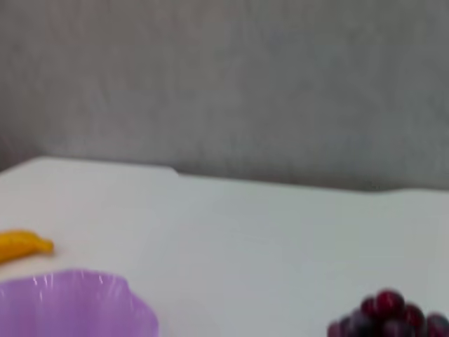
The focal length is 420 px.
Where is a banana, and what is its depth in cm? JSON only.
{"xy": [22, 246], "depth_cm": 51.8}
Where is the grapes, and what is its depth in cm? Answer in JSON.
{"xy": [389, 314], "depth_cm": 25.3}
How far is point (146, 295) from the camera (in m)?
0.414
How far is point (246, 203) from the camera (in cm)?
56.6
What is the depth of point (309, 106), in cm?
54.7
